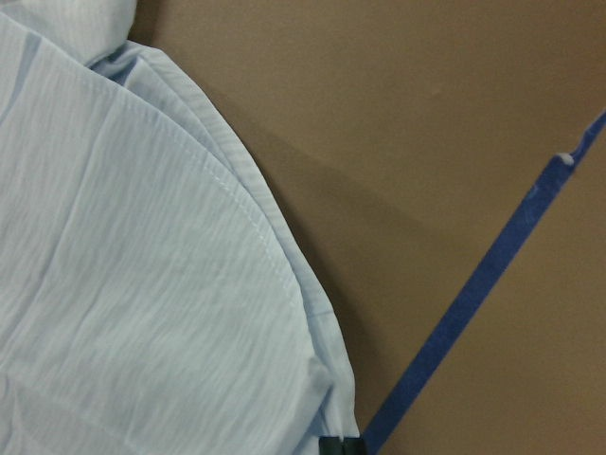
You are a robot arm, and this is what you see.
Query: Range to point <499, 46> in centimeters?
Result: 18.3
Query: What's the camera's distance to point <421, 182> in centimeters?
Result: 19.0
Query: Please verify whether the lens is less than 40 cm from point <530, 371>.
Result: Yes
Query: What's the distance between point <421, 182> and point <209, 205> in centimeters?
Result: 9.6
